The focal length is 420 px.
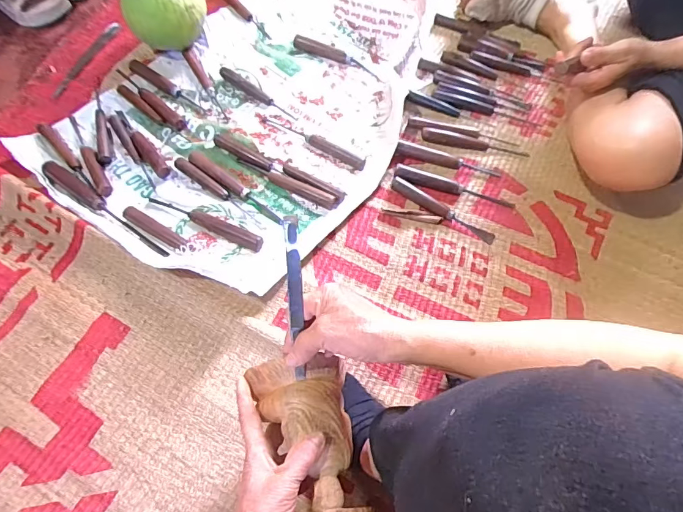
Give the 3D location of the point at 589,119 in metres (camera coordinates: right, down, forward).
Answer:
(0.337, -0.186, 0.573)

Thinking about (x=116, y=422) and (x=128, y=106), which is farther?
(x=128, y=106)

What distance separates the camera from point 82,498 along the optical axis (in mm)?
470

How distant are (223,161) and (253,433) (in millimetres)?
418

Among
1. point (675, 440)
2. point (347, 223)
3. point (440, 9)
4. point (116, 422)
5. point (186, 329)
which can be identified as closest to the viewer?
point (675, 440)

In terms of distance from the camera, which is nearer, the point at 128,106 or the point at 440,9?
the point at 128,106

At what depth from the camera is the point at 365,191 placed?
2.139 ft

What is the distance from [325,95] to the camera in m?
0.725

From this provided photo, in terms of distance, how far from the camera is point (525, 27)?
796 millimetres

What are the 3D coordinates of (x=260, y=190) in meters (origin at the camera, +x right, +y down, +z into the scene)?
(-0.124, -0.101, 0.645)

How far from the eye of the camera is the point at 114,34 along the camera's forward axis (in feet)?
2.480

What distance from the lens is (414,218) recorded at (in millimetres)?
639

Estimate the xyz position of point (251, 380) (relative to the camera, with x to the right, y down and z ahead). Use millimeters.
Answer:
(-91, 127, 429)

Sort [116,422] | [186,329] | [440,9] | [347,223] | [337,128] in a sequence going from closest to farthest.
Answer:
[116,422], [186,329], [347,223], [337,128], [440,9]

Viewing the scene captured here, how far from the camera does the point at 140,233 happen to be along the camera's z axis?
1.982 feet

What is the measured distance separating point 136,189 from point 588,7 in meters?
0.832

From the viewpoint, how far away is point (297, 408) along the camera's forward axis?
40.3 cm

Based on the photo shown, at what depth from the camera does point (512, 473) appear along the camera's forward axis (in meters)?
0.137

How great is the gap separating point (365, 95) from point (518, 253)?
366 millimetres

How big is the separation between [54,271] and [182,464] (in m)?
0.306

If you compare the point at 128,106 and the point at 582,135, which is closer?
the point at 582,135

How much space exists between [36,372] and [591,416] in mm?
596

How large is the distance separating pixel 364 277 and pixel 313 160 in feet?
0.679
